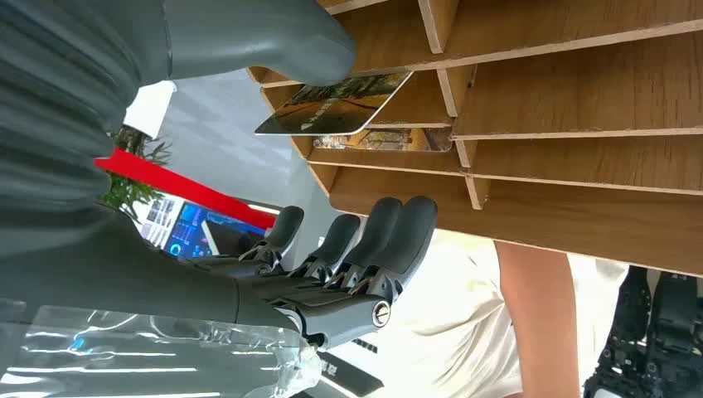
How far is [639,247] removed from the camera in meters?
0.130

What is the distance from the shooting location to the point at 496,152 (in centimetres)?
14.9

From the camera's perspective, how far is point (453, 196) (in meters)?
0.185

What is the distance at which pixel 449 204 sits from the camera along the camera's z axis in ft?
0.605
